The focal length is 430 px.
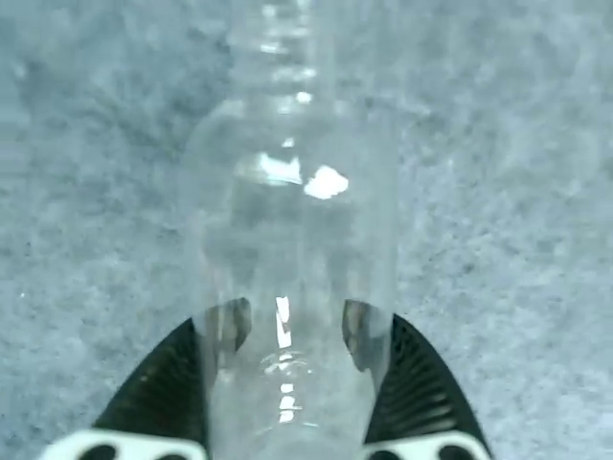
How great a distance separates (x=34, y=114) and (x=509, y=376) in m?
0.16

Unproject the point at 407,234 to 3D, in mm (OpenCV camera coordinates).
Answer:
(26, 1, 124)

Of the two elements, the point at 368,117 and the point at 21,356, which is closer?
the point at 368,117

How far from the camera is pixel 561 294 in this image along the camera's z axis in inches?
5.10

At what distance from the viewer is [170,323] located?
136 mm

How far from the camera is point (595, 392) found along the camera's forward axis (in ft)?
0.47

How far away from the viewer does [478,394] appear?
14.5cm

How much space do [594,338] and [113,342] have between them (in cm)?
15.2

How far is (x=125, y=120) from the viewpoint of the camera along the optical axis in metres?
0.11

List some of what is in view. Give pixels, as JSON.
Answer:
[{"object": "clear bottle", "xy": [293, 212]}]

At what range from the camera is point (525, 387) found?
0.14 metres

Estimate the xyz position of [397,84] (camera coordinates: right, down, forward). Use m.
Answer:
(0.020, -0.036, 0.107)

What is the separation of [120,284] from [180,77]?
65 millimetres

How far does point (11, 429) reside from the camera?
15.6cm

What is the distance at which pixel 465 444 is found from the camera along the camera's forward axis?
0.293 ft

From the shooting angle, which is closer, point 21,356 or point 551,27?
point 551,27

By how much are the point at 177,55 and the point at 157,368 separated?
7.7 cm
